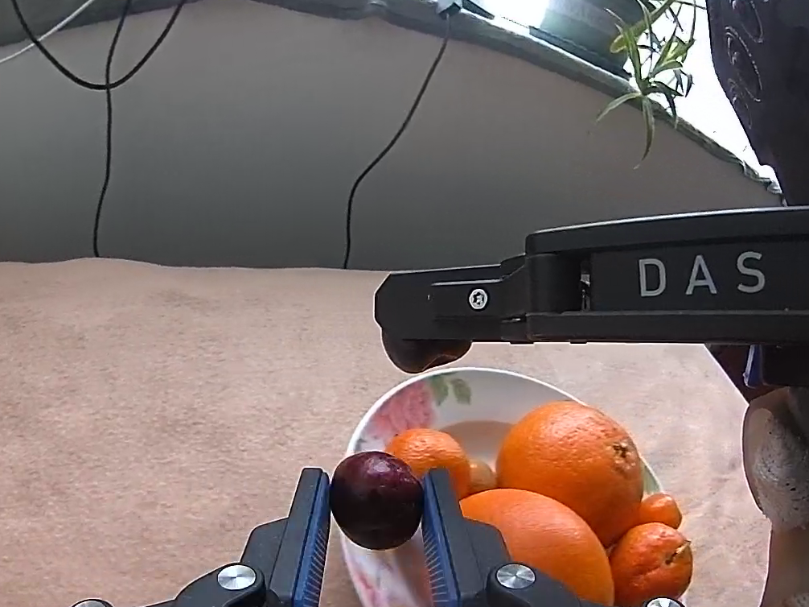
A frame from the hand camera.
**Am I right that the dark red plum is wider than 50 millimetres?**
no

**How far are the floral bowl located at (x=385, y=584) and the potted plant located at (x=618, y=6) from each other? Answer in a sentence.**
The segment joining the floral bowl and the potted plant has a length of 568 millimetres.

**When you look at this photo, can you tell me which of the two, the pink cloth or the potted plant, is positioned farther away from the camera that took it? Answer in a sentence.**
Depth comparison of the pink cloth and the potted plant: the farther is the potted plant.

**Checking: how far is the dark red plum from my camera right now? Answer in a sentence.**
Along the camera's viewing axis, the dark red plum is 107 millimetres out.

